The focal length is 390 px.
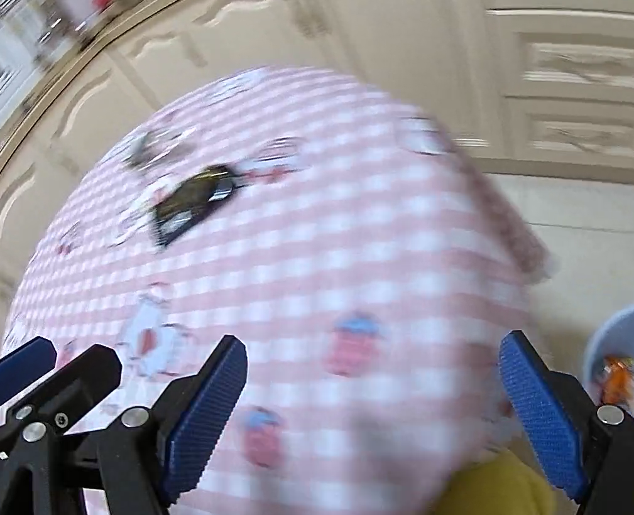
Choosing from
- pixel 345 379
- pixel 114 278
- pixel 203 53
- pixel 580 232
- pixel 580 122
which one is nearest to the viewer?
pixel 345 379

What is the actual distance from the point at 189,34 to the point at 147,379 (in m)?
1.04

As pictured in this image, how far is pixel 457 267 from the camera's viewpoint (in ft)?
0.59

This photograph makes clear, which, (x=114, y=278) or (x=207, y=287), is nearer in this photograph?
(x=207, y=287)

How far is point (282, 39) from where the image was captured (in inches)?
33.88

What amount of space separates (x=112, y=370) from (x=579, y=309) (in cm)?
91.4

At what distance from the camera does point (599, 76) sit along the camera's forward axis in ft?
1.90

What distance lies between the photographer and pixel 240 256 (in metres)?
0.25

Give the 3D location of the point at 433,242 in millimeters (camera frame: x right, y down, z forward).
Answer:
(58, -8, 189)

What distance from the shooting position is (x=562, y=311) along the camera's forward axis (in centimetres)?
75.9

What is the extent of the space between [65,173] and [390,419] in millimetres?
1305

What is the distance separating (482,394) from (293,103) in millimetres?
268

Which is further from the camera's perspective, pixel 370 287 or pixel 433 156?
pixel 433 156

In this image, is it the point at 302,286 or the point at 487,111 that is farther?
the point at 487,111

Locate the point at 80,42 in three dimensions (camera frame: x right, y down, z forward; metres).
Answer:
(-1.141, -0.948, 1.347)

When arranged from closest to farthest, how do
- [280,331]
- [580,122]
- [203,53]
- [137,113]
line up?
[280,331] < [580,122] < [203,53] < [137,113]

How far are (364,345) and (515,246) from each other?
28.9cm

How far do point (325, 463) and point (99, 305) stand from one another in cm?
24.7

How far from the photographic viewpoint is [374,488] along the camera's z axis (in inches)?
5.55

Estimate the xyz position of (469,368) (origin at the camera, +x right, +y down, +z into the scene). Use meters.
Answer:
(0.066, 0.050, 0.157)

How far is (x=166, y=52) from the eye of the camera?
103.9cm

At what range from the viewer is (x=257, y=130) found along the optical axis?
1.042 ft

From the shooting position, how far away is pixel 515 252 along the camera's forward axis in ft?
1.28
